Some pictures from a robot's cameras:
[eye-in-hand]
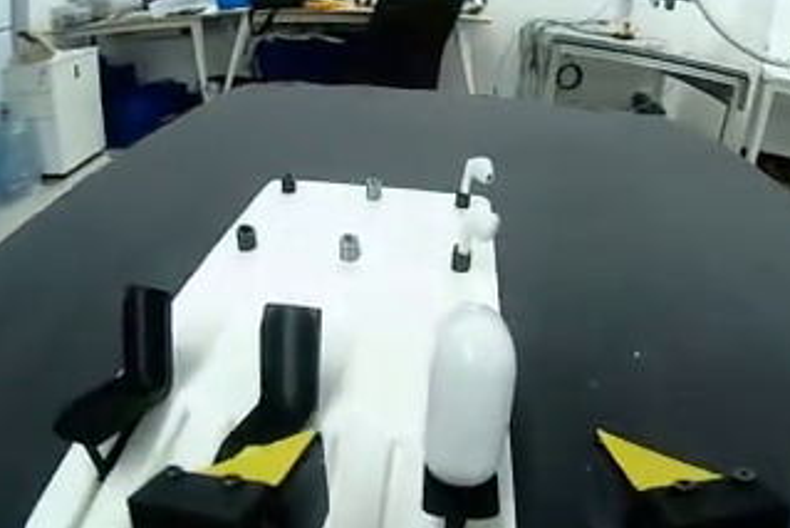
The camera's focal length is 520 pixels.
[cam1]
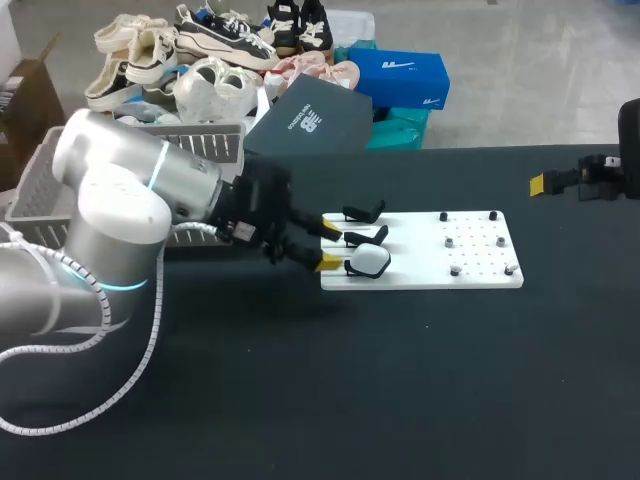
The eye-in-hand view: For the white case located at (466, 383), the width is 0.023 meters.
